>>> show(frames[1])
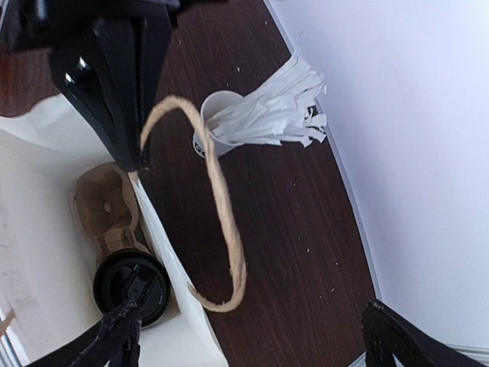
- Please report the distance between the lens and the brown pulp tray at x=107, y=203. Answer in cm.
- 36 centimetres.
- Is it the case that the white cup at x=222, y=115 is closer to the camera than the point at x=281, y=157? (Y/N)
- Y.
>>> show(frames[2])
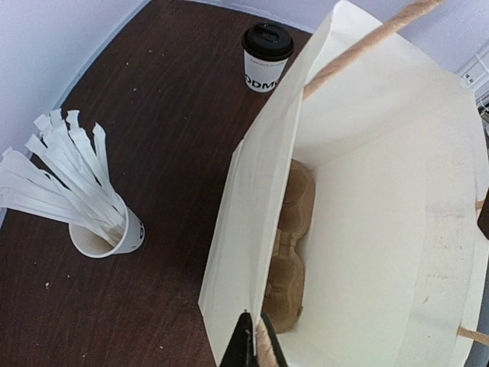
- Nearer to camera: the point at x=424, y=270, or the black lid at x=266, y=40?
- The point at x=424, y=270.
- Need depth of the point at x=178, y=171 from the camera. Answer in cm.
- 42 centimetres.
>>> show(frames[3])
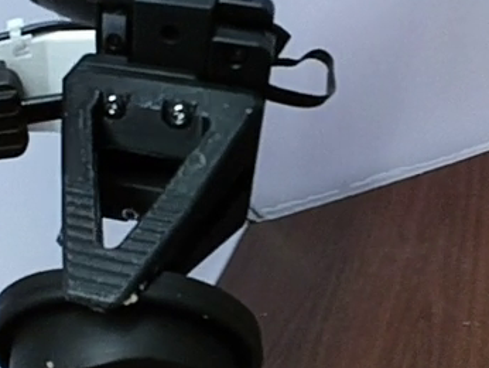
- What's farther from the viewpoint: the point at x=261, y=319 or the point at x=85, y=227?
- The point at x=261, y=319.
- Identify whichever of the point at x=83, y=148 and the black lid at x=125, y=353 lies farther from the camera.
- The point at x=83, y=148.
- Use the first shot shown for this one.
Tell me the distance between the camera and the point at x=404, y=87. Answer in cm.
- 43 centimetres.
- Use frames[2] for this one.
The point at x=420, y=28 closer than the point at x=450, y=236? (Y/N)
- N.
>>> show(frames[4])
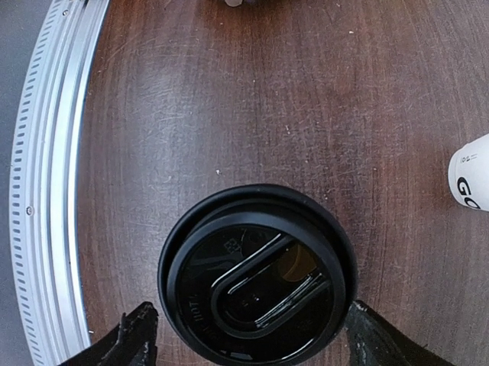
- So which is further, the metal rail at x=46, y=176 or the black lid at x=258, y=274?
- The metal rail.
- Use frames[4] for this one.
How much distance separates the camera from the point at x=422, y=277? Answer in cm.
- 20 centimetres.
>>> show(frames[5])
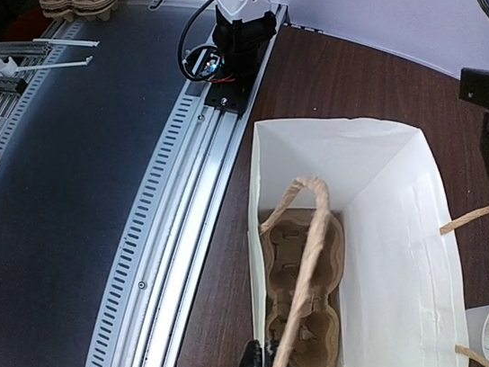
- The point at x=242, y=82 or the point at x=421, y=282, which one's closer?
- The point at x=421, y=282.
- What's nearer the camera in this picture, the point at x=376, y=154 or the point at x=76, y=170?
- The point at x=376, y=154.
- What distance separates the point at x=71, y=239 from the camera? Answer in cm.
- 42 centimetres.
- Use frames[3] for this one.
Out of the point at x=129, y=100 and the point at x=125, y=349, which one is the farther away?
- The point at x=129, y=100.
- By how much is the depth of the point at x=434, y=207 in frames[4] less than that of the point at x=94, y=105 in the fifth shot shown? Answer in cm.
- 30 centimetres.
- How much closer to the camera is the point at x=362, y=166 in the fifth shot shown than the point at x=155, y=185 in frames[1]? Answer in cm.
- 17 centimetres.
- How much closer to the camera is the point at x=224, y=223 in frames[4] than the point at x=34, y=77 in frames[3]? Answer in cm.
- 8 centimetres.
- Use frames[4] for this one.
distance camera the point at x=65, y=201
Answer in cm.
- 23 centimetres.
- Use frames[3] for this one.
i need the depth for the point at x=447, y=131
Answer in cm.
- 66 centimetres.
